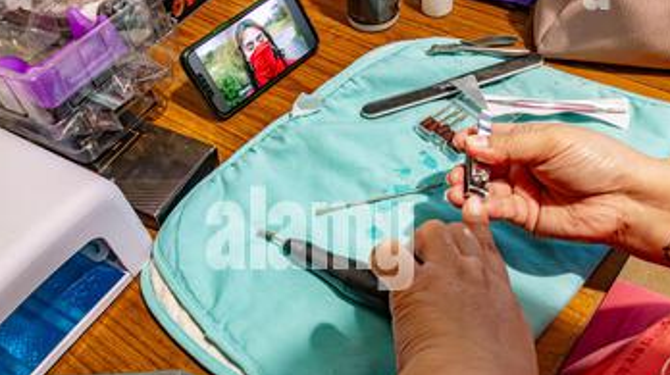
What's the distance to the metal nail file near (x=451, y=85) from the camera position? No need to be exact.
62 cm
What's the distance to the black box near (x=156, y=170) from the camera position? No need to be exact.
60 cm
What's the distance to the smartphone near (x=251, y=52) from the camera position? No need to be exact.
65 cm
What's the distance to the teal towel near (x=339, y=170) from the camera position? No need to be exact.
59 cm
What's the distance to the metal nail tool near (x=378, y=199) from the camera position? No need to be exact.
57 cm
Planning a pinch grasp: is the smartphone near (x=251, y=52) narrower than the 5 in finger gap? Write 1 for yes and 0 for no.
1
